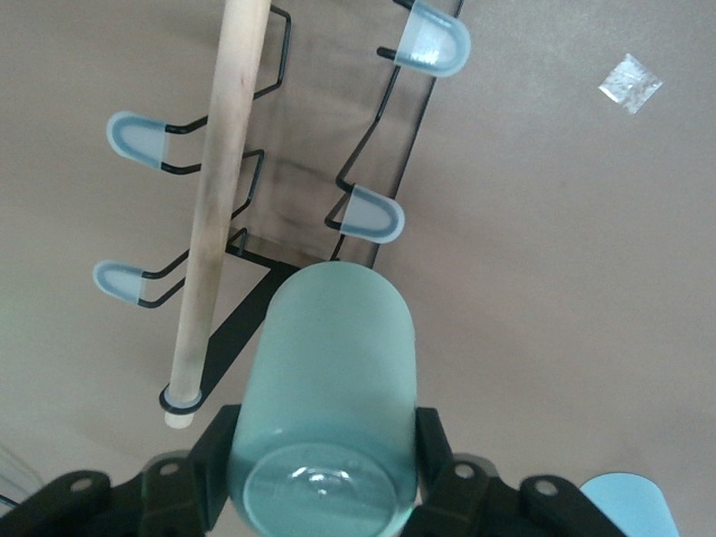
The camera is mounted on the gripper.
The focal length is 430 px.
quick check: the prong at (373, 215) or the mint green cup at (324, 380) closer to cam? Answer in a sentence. Of the prong at (373, 215) and the mint green cup at (324, 380), the shallower in depth is the mint green cup.
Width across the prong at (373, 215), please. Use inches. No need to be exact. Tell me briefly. The breadth of the prong at (373, 215) is about 1 in.
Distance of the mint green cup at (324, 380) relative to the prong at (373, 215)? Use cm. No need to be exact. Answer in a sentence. The direct distance between the prong at (373, 215) and the mint green cup at (324, 380) works out to 7 cm.
